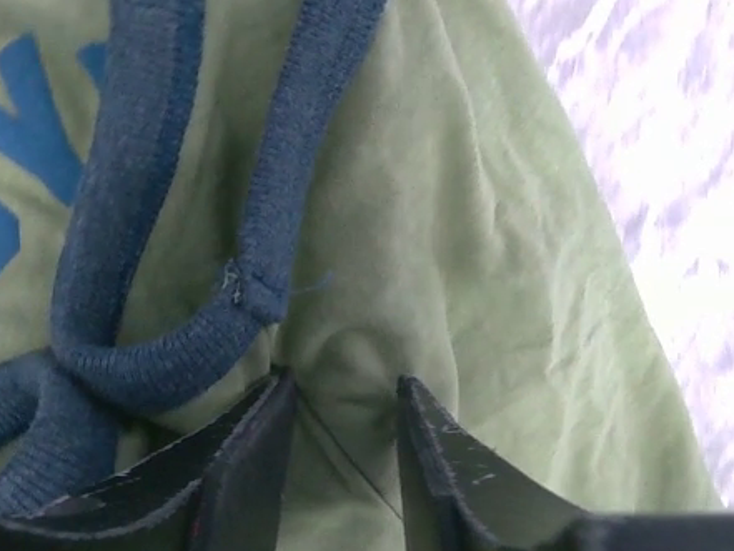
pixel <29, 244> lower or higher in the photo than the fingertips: higher
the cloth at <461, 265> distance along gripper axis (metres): 0.030
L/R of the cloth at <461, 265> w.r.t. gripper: right
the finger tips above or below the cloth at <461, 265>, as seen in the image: below
